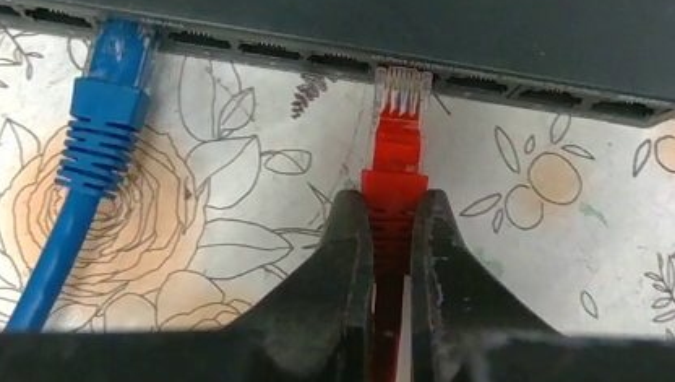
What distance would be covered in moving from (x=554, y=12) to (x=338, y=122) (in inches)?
2.05

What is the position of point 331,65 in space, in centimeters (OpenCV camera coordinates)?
(-0.1, -2.7, 15.2)

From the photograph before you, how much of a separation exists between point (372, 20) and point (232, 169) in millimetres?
45

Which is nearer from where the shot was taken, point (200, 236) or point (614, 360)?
point (614, 360)

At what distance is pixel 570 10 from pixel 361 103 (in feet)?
0.163

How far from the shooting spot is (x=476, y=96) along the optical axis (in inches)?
6.08

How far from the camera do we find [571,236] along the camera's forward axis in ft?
0.506

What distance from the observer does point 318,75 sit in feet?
0.516

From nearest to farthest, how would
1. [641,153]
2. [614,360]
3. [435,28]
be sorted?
[614,360] < [435,28] < [641,153]

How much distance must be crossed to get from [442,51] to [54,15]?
8.0 centimetres

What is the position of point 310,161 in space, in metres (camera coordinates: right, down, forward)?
(-0.006, -0.007, 0.155)

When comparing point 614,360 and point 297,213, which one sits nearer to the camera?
point 614,360

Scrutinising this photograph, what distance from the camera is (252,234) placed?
0.502 ft

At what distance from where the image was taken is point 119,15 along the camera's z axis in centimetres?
13.9

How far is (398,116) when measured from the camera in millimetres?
140

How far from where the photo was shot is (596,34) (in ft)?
0.446

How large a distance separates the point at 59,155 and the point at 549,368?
14.1 centimetres

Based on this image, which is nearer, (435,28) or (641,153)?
(435,28)

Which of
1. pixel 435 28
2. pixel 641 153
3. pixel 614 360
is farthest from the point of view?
pixel 641 153

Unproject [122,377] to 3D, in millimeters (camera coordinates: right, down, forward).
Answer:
(-10, 9, 35)

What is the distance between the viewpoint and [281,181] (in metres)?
0.155

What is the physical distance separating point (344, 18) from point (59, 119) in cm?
6.6

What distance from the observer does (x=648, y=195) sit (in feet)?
0.511
